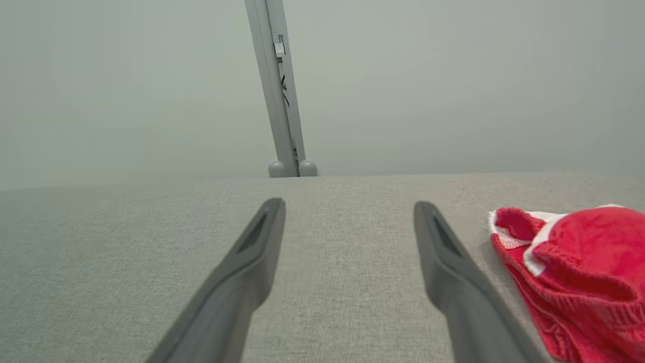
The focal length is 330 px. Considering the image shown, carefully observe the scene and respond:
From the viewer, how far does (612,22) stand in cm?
48.5

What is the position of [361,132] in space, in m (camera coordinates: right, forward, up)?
(0.078, 0.669, 0.102)

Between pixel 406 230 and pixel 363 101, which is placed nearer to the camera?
pixel 406 230

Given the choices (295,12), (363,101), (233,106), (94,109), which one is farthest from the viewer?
(94,109)

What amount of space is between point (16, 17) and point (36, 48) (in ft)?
0.20

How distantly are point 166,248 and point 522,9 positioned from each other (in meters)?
0.61

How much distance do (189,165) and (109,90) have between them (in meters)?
0.21

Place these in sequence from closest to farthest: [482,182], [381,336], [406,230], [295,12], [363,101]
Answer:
[381,336] → [406,230] → [482,182] → [295,12] → [363,101]

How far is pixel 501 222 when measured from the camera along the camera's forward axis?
0.822 feet

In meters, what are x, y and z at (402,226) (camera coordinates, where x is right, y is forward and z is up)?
(0.075, 0.302, -0.042)

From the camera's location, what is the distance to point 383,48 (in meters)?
0.58

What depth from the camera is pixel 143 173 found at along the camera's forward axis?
32.14 inches

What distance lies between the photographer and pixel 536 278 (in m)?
0.20

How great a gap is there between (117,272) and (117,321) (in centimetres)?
5.9

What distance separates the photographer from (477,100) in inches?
23.29

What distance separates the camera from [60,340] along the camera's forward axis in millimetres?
238

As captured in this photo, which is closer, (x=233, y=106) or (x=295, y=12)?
(x=295, y=12)

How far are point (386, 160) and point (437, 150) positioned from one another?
0.11 metres

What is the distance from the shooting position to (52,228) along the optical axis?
1.236 ft

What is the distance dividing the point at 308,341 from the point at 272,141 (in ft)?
1.80

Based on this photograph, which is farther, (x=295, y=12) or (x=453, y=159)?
(x=453, y=159)

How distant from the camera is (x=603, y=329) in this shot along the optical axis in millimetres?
159

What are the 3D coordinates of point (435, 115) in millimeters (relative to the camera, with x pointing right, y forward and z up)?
(217, 622, 128)
